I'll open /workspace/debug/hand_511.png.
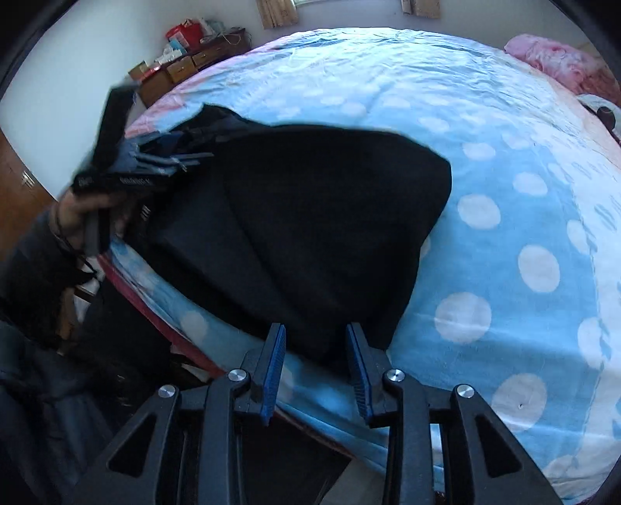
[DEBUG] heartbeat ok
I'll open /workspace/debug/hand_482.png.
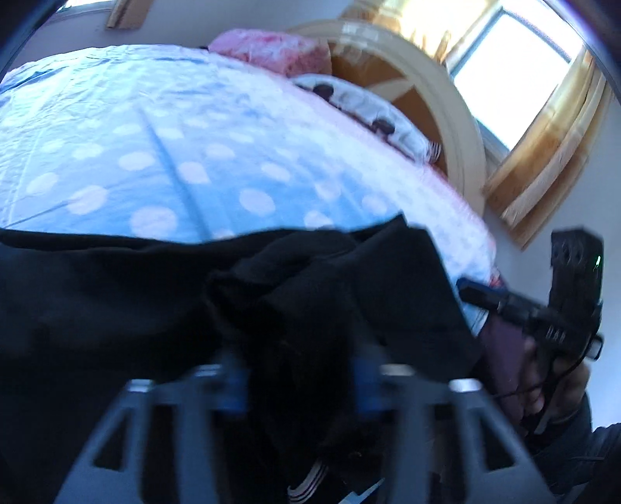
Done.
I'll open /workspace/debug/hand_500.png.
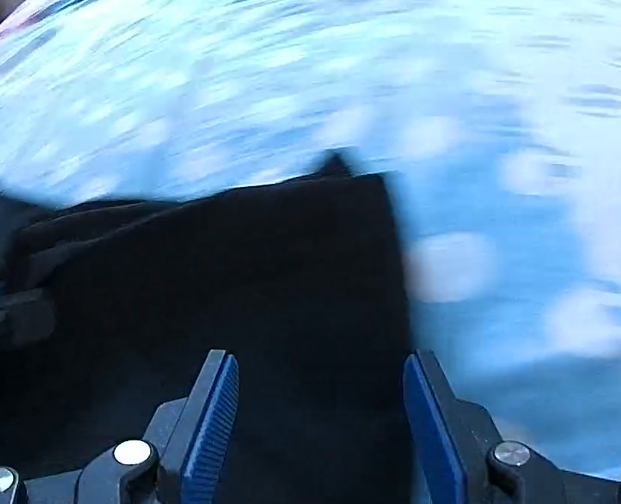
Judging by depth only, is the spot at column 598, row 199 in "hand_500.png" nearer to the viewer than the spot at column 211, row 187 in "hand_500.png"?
Yep
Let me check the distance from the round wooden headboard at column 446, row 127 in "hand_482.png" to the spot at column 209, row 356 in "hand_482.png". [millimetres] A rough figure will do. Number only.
1169
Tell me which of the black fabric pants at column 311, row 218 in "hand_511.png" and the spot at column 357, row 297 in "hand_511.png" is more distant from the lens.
black fabric pants at column 311, row 218 in "hand_511.png"
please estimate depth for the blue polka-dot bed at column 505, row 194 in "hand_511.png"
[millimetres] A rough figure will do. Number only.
121
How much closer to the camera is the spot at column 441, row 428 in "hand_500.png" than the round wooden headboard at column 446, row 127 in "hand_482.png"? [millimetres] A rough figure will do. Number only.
703
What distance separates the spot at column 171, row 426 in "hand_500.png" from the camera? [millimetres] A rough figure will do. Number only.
86
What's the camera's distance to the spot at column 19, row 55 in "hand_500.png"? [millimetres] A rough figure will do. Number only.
626
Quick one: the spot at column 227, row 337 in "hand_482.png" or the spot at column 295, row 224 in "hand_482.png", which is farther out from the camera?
spot at column 295, row 224 in "hand_482.png"
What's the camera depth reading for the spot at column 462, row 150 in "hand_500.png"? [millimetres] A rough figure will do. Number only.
203
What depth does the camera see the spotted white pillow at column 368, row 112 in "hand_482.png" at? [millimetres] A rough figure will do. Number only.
685
